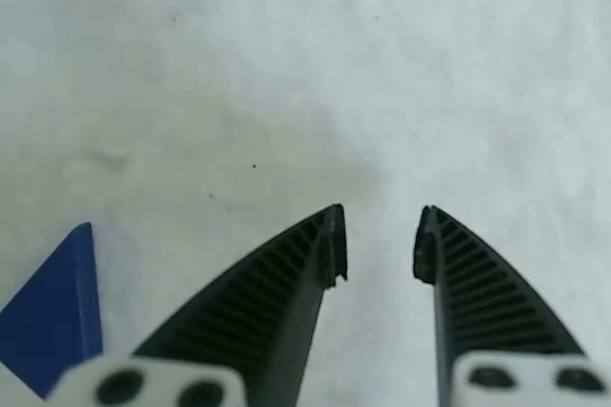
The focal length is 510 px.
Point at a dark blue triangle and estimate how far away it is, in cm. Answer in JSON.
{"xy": [51, 306], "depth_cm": 14.4}
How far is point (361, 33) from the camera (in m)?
0.139
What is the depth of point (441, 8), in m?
0.137
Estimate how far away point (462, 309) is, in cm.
9.3
